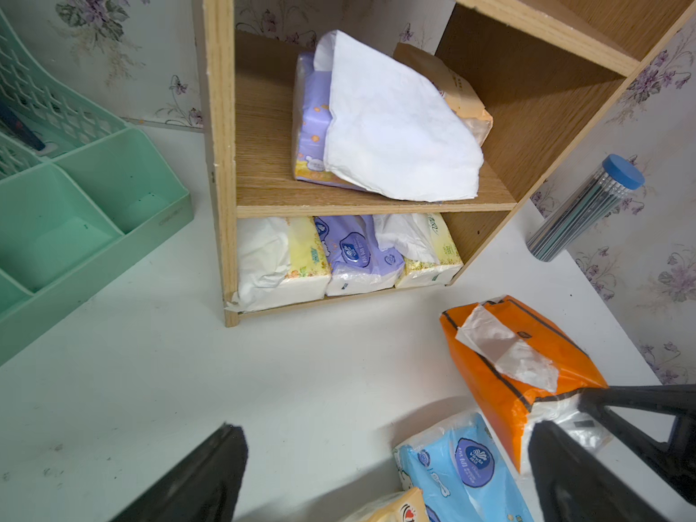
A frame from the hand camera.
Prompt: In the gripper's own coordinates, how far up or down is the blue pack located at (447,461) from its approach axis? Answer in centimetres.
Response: 21.1 cm down

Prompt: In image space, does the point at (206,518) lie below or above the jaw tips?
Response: Below

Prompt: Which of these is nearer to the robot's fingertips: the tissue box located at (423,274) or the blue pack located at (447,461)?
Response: The blue pack

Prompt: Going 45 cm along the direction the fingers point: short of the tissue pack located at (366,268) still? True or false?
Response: False

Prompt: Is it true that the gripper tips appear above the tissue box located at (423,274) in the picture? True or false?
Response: False

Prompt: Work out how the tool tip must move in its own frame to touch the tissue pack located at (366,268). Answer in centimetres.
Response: 2.7 cm left; 7.5 cm down; 25.3 cm forward

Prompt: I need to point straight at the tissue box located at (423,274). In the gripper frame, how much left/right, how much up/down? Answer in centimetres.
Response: 4.4 cm right; 9.8 cm down

